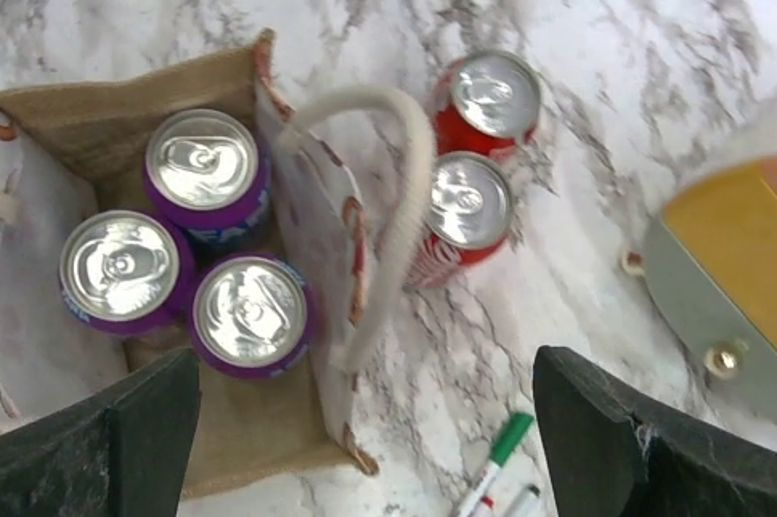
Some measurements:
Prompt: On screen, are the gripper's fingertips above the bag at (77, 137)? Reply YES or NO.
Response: NO

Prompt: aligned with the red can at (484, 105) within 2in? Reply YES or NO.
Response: NO

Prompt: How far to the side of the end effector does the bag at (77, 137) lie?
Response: 6.1in left

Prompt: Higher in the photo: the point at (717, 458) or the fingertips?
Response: the fingertips

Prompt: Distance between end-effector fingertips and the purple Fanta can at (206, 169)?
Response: 8.1in

